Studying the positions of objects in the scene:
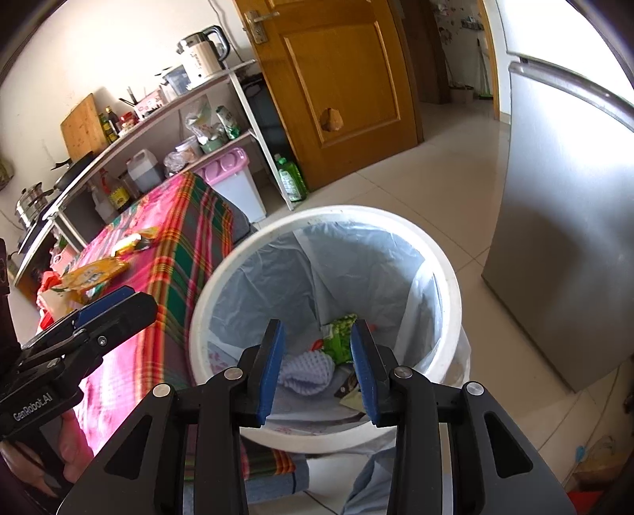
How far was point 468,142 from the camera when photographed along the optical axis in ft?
3.981

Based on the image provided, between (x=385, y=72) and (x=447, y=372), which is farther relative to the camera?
(x=385, y=72)

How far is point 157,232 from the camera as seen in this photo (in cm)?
28.8

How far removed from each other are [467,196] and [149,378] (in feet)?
3.832

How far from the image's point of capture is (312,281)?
32.2cm

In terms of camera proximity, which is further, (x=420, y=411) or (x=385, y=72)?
(x=385, y=72)

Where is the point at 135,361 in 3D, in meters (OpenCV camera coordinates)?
(-0.145, 0.076, 0.147)

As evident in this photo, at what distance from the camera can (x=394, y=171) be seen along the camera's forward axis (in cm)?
115.0

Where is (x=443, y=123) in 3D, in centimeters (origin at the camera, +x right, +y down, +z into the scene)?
(101.5, -113.6, 149.2)

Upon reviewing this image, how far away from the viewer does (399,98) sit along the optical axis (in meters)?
1.037

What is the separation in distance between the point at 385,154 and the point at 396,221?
1200mm

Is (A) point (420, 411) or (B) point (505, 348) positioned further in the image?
(B) point (505, 348)

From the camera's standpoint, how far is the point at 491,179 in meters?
0.931

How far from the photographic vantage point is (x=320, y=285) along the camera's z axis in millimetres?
324

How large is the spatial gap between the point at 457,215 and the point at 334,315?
2.554ft

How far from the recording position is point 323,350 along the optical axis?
0.327 meters

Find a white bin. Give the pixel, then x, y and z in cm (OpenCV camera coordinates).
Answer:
(449, 277), at (10.5, 0.8, 17.0)

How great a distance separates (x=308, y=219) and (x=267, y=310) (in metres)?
0.127
